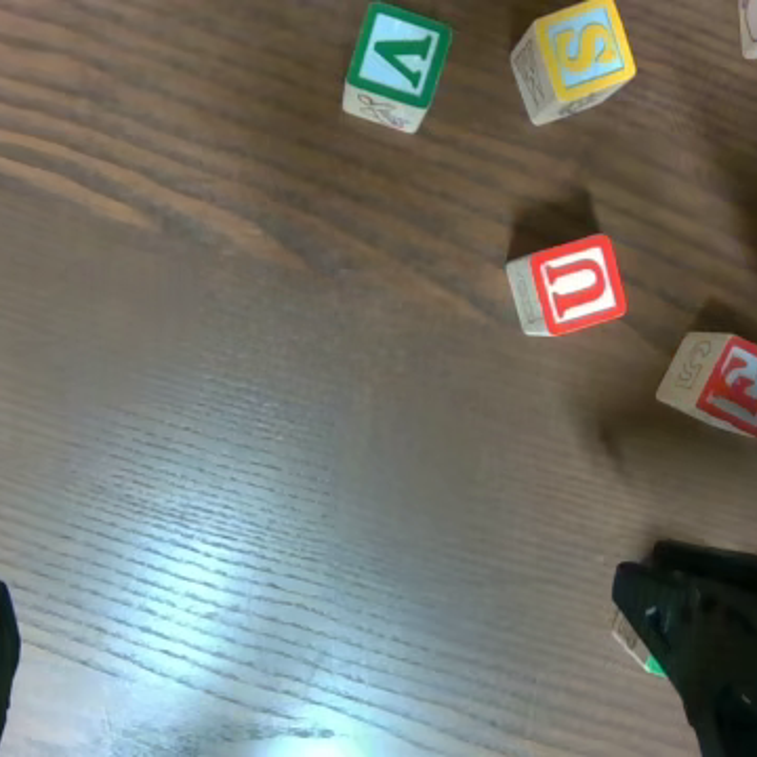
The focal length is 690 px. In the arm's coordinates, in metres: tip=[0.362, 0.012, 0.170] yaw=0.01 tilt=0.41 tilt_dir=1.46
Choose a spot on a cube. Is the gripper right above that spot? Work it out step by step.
Cube: pixel (575, 66)
Spot straight below the gripper: (313, 440)
Error right in the picture ~ 0.089 m
Error up in the picture ~ 0.135 m
Picture right, in the arm's axes = (cos(yaw), sin(yaw)) = (cos(0.01), sin(0.01)) = (1.000, 0.010)
Picture up, in the arm's axes = (-sin(yaw), cos(yaw)) = (-0.010, 1.000)
Move = error right * picture right + error up * picture up = 0.089 * (1.000, 0.010) + 0.135 * (-0.010, 1.000) = (0.088, 0.136) m
Target = tip + move = (0.362, 0.012) + (0.088, 0.136) = (0.450, 0.148) m
Length of the move = sqrt(0.088**2 + 0.136**2) = 0.162 m
Lined up (within 0.02 m)? 0.162 >= 0.02, so no
